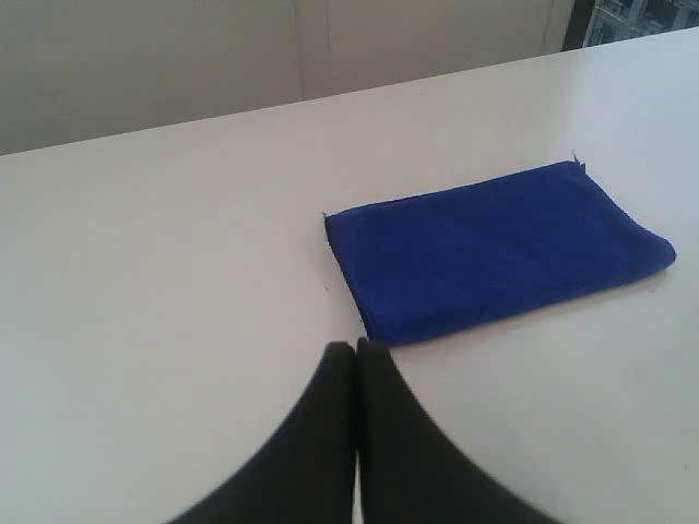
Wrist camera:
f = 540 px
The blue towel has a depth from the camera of twenty inches.
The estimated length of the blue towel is eleven inches.
